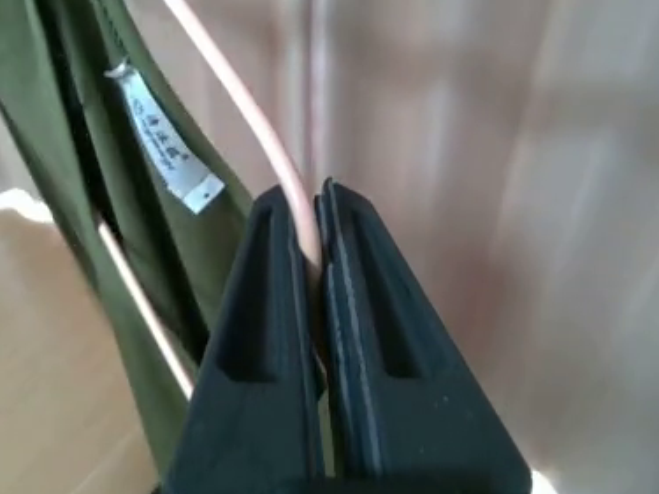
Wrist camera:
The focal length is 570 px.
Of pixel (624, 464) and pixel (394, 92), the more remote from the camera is pixel (624, 464).
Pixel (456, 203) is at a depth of 0.77 m.
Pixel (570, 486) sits 1.11 m from the camera.
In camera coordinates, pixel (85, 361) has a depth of 1.28 m.
